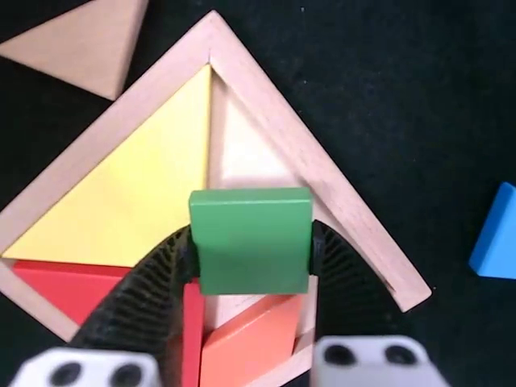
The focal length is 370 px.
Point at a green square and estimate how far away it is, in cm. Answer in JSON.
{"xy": [251, 213], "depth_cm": 11.1}
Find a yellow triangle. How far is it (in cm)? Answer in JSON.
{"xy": [138, 194], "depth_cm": 12.3}
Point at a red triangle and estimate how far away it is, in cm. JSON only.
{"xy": [56, 285], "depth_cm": 13.3}
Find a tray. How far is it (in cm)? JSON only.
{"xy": [326, 189], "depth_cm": 12.4}
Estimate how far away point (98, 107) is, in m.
0.115
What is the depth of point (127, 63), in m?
0.110
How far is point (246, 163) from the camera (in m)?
0.122
